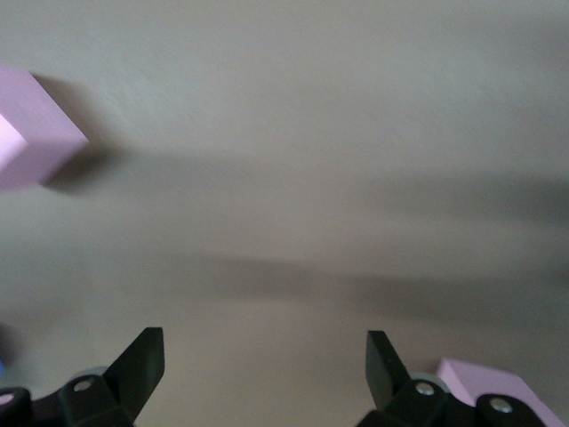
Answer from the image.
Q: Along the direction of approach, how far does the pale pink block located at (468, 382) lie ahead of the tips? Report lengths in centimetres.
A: 8.2
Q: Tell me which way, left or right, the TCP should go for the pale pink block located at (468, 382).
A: right
